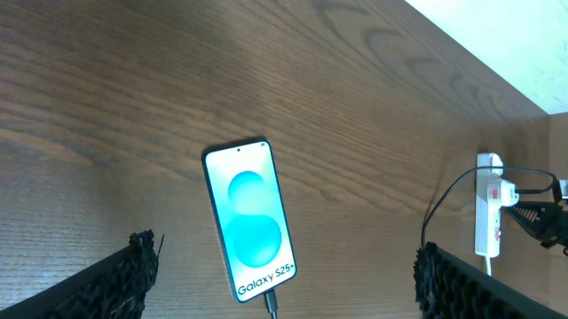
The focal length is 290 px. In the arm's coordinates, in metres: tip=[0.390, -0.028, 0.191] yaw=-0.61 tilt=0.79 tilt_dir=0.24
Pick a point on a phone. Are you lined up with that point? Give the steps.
Phone: pixel (240, 167)
Going straight down, the gripper lands at: (161, 215)
Error right in the picture ≈ 0.071 m
Error up in the picture ≈ 0.047 m
Picture right, in the arm's axes = (cos(yaw), sin(yaw)) = (cos(-0.61), sin(-0.61)) = (0.820, -0.573)
Picture up, in the arm's axes = (-sin(yaw), cos(yaw)) = (0.573, 0.820)
Move = error right × picture right + error up × picture up = 0.071 × (0.820, -0.573) + 0.047 × (0.573, 0.820) = (0.085, -0.002) m
Target = tip + move = (0.390, -0.028) + (0.085, -0.002) = (0.475, -0.030) m
Length of the move = √(0.085² + (-0.002)²) = 0.085 m
Lined up (within 0.02 m)? 0.085 ≥ 0.02, so no
